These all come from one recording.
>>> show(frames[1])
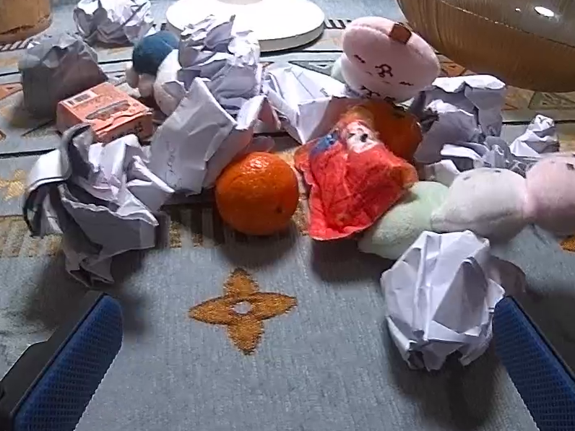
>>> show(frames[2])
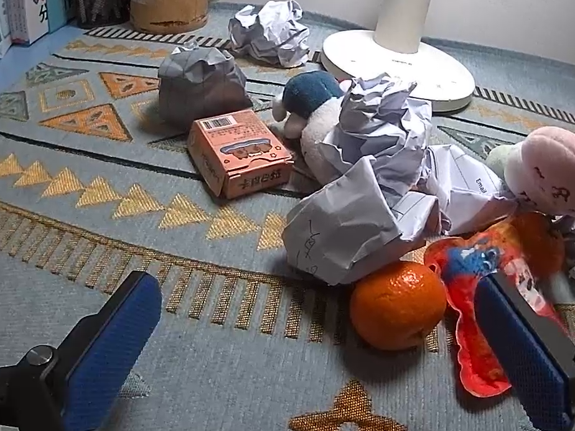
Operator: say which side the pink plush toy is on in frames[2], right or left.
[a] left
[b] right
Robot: b
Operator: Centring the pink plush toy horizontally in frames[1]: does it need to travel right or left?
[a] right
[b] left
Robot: b
